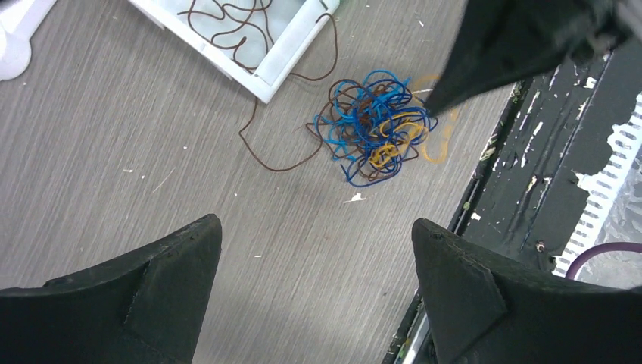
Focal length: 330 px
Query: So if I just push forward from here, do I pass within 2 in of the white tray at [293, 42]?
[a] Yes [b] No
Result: a
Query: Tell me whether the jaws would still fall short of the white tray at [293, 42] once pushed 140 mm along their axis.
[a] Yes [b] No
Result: a
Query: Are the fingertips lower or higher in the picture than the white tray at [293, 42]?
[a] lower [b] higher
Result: a
